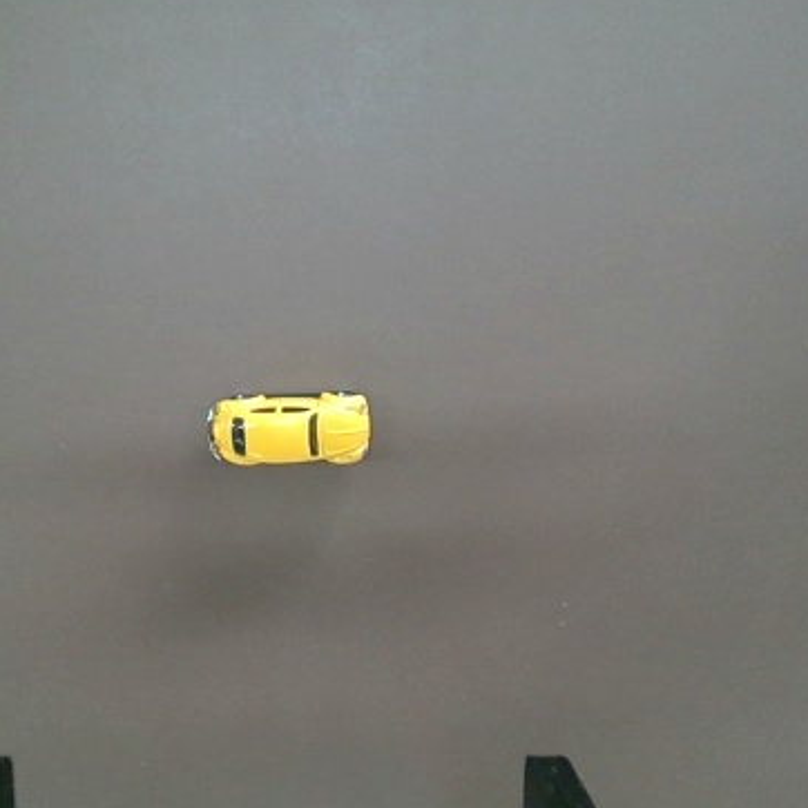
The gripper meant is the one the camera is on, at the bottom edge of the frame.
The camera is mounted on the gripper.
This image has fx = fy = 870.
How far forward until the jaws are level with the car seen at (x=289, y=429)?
Estimated 41.3 cm.
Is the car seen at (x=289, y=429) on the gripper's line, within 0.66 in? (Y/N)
N
